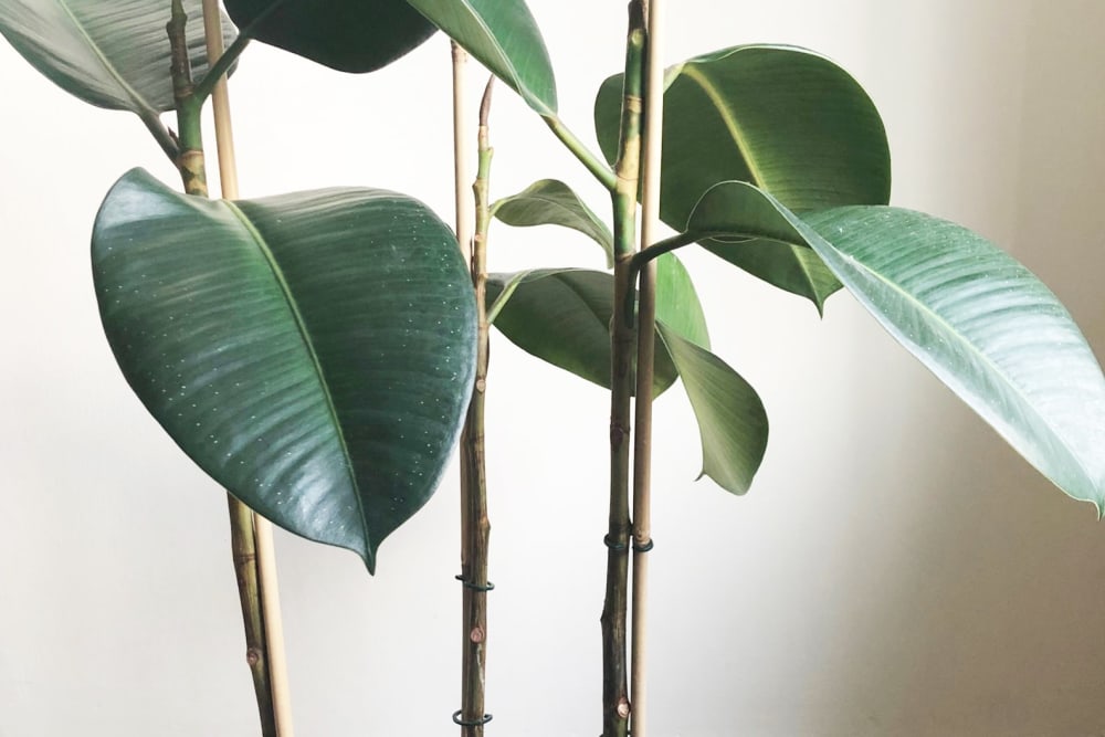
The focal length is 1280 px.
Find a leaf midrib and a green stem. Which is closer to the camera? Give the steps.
Leaf midrib: at (309, 349), depth: about 48.9 cm
Green stem: at (581, 153), depth: about 60.9 cm
Compare the depths: 48.9 < 60.9
Closer to the camera: leaf midrib
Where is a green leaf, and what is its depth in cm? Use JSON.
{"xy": [295, 346], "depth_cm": 48.9}
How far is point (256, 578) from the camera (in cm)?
62.8
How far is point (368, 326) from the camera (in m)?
0.49
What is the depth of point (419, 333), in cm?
48.5
